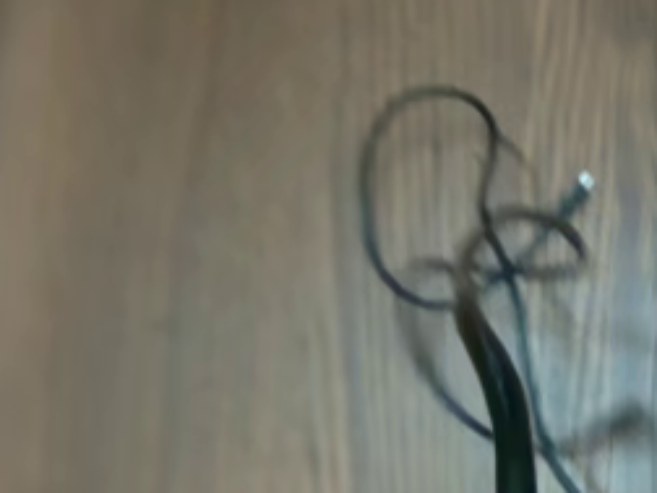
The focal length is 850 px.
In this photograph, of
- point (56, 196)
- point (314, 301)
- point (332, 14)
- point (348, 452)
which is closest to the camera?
point (348, 452)

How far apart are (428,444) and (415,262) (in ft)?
0.343

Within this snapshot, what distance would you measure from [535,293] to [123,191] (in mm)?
279

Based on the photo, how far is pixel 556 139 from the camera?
0.476m

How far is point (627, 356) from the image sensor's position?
0.427m

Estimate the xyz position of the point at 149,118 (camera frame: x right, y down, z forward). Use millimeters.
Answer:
(-109, -81, 596)

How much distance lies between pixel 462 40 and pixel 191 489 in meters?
0.310

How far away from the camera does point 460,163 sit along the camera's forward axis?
49.7 centimetres

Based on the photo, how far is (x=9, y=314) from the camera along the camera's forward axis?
601mm

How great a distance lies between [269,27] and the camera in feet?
1.893

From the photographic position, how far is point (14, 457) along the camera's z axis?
57.0 centimetres

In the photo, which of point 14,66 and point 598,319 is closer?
point 598,319

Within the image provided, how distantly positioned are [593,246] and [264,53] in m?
0.249

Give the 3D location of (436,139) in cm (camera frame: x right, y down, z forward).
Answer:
(6.5, -6.3, 50.7)

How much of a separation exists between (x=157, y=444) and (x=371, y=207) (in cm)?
19.0

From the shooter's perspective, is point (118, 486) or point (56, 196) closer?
point (118, 486)

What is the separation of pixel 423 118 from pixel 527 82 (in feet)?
0.215

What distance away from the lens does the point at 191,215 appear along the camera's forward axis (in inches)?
22.18

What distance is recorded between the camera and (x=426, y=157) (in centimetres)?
50.7

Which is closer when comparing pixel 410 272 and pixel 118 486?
pixel 410 272

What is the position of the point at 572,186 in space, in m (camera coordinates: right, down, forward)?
(0.136, -0.035, 0.464)

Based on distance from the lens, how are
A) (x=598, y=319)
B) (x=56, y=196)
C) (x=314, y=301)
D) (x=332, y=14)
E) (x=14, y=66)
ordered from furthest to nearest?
1. (x=14, y=66)
2. (x=56, y=196)
3. (x=332, y=14)
4. (x=314, y=301)
5. (x=598, y=319)

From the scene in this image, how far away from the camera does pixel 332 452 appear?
0.483 meters
